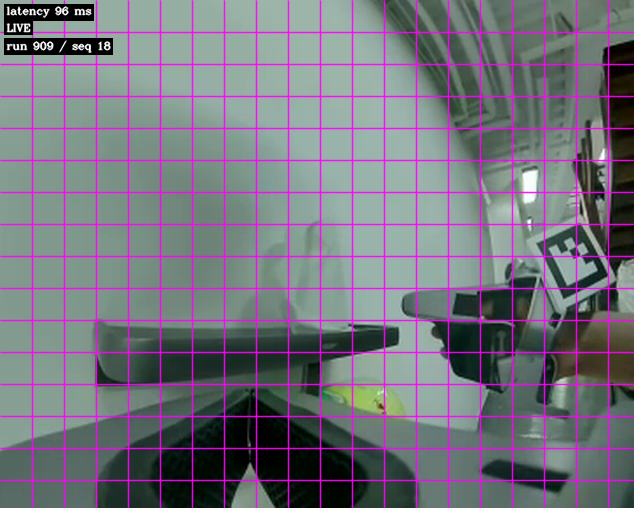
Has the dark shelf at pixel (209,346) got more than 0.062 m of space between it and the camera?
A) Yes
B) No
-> A) Yes
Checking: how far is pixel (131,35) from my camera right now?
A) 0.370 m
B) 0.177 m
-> B) 0.177 m
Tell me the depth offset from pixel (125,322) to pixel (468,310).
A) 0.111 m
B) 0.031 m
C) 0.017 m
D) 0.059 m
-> D) 0.059 m
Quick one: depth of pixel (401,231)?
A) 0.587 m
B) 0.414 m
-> A) 0.587 m
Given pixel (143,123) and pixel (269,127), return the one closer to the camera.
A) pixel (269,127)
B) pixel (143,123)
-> B) pixel (143,123)
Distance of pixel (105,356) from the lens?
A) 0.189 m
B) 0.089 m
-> B) 0.089 m
